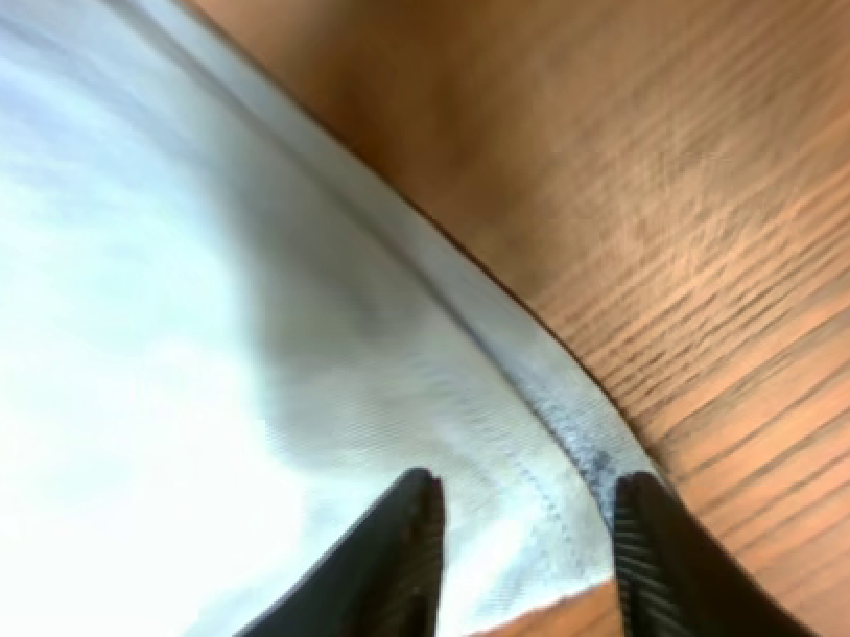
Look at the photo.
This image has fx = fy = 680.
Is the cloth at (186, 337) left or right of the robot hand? left
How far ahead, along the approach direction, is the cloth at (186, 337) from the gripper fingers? 0.9 inches
